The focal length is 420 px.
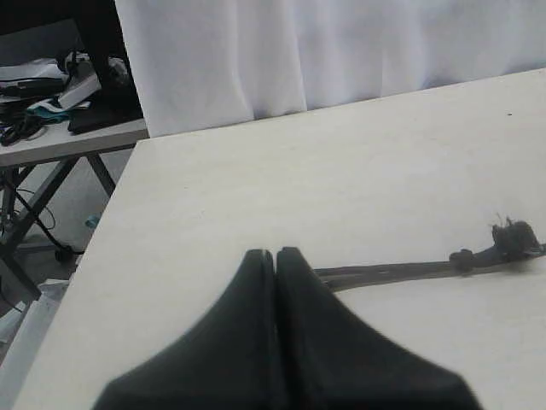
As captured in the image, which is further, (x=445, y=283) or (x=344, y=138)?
(x=344, y=138)

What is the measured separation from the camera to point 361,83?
0.66 metres

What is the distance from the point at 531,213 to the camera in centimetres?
39.6

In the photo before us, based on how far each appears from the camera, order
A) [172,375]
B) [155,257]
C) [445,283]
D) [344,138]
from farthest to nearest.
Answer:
[344,138]
[155,257]
[445,283]
[172,375]

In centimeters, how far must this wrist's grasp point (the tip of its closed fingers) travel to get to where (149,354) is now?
25.7

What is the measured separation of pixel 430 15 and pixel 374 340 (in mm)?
647

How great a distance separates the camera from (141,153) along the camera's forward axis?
25.45 inches

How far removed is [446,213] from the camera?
0.42 metres

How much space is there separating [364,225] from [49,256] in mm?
1382

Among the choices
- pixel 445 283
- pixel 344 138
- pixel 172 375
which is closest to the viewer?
pixel 172 375

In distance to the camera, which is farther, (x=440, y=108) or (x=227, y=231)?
(x=440, y=108)

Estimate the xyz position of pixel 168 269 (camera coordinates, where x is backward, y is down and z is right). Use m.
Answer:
(-0.415, 0.082, -0.101)

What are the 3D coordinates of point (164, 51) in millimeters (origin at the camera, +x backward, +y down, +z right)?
(-601, -191, -153)

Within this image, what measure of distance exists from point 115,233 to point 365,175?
29.6cm

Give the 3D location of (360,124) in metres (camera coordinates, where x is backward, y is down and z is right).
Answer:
(-0.607, -0.089, 0.129)

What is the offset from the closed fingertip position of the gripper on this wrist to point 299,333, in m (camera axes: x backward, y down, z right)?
(0.047, -0.007, 0.003)

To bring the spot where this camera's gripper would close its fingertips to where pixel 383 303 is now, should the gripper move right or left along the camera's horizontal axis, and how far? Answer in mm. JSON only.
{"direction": "right", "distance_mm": 88}

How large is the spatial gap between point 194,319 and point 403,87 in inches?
19.57

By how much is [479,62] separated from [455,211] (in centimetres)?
36.0

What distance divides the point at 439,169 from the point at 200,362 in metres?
0.47

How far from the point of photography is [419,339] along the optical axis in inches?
12.02

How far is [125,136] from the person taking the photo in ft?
2.31

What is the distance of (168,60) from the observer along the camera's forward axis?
608mm

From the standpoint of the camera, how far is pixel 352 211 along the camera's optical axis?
441mm

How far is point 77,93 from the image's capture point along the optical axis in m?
0.79

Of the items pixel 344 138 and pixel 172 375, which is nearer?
pixel 172 375

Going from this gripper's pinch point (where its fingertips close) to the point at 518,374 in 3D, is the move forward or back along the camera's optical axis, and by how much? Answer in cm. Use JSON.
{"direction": "forward", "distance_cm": 15.4}
